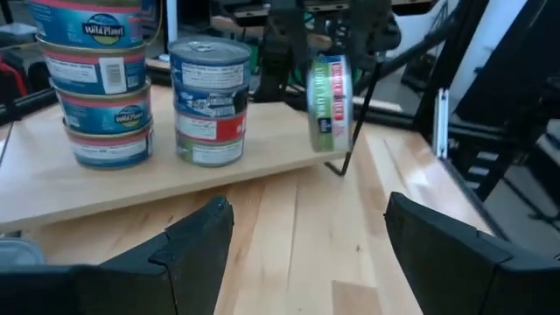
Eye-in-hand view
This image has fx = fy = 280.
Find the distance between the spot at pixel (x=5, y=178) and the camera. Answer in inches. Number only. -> 10.6
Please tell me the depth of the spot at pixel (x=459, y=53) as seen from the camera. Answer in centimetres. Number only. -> 57.4
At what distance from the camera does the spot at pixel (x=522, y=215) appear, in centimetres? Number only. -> 196.6
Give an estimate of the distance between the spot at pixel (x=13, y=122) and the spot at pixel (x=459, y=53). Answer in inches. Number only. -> 29.7
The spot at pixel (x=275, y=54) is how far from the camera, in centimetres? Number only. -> 59.3
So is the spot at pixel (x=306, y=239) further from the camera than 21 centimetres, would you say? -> yep
